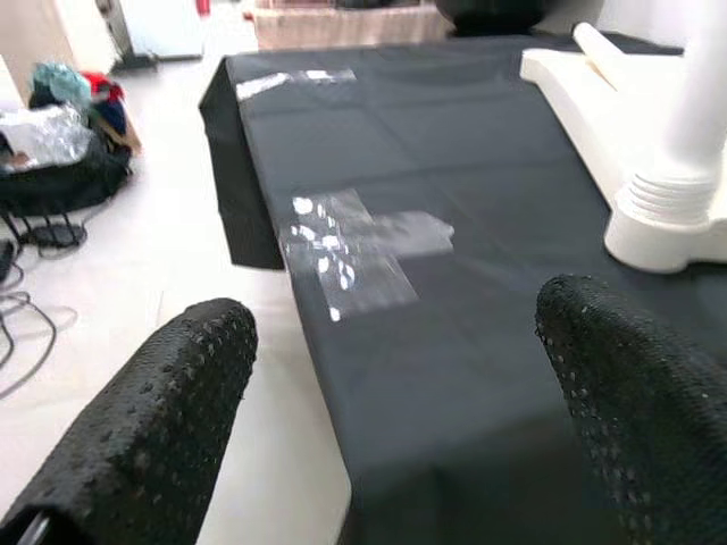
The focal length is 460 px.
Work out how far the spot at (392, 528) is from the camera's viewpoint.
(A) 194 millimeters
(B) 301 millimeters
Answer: A
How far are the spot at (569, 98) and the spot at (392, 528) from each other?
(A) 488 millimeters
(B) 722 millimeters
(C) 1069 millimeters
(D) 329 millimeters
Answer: A
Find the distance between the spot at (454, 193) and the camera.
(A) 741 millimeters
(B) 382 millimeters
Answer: B
